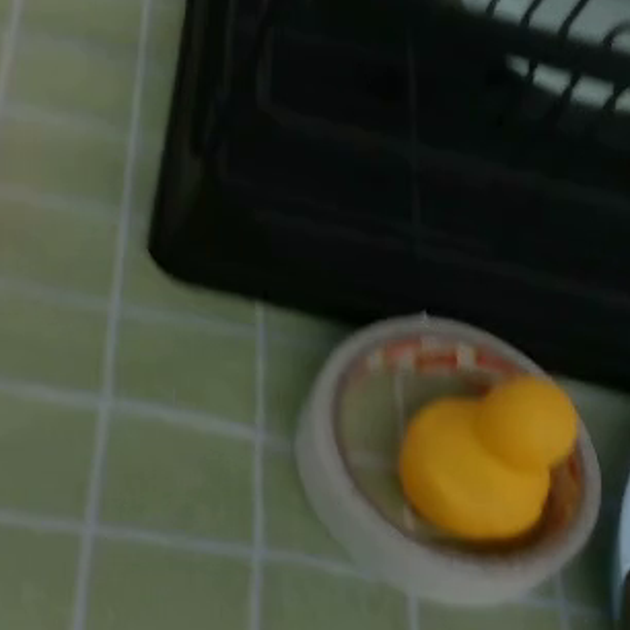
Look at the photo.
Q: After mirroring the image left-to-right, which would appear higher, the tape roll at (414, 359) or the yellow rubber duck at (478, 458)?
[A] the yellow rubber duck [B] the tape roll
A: [B] the tape roll
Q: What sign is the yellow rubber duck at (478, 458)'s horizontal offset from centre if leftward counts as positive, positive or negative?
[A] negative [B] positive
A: [A] negative
